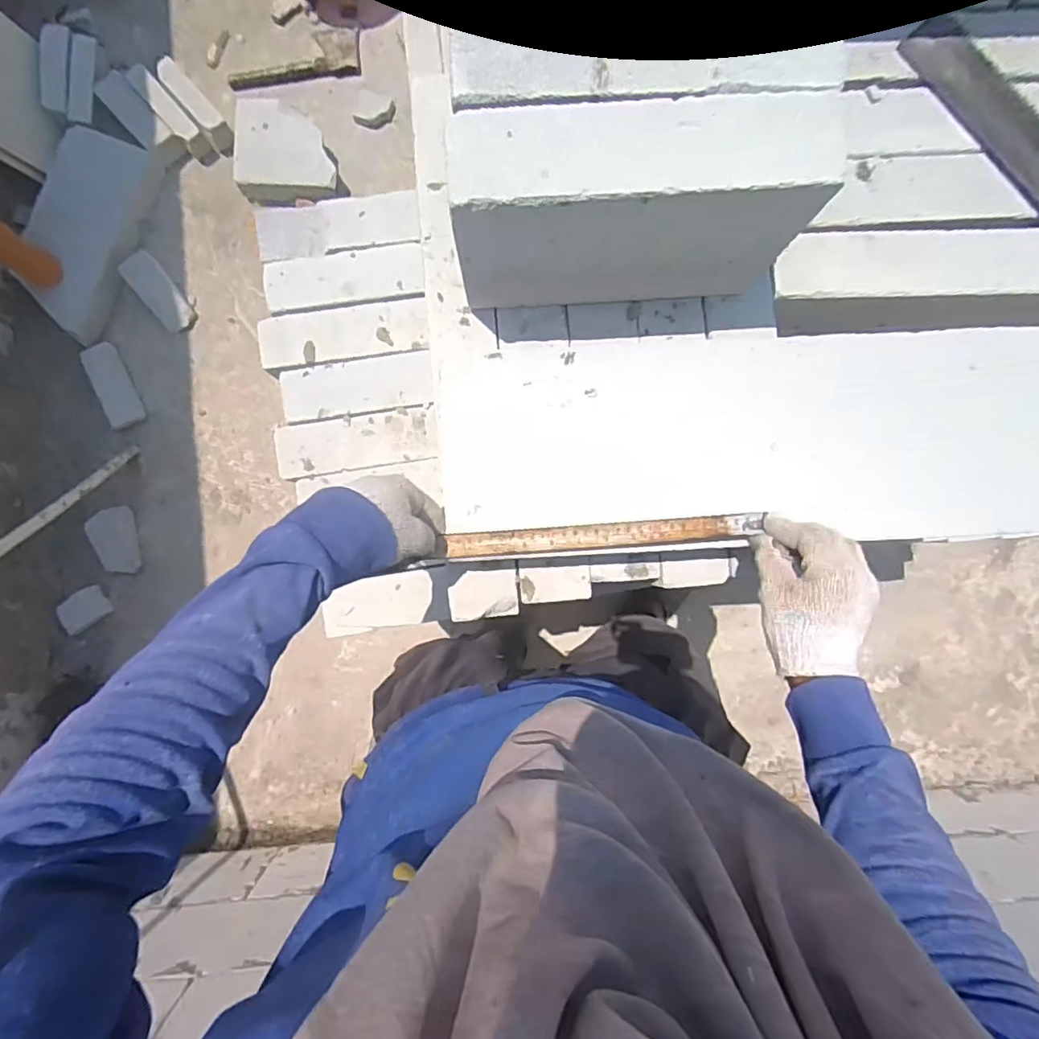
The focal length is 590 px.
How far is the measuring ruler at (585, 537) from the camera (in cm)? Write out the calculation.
Endpoints: (446, 547), (762, 525)
True size: about 29.4 cm
Apparent size = sqrt((762 - 446)^2 + (547 - 525)^2) = 317 px
Depth = focal length * true size / apparent size = 590 * 29.4 / 317 = 54.7 cm
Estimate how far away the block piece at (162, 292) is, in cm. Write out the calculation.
Endpoints: (130, 256), (188, 329)
True size: about 21.8 cm
Apparent size = sqrt((188 - 130)^2 + (329 - 256)^2) = 93 px
Depth = focal length * true size / apparent size = 590 * 21.8 / 93 = 138.3 cm
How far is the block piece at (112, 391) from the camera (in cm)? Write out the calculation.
Endpoints: (93, 346), (132, 426)
True size: about 20.9 cm
Apparent size = sqrt((132 - 93)^2 + (426 - 346)^2) = 89 px
Depth = focal length * true size / apparent size = 590 * 20.9 / 89 = 138.6 cm
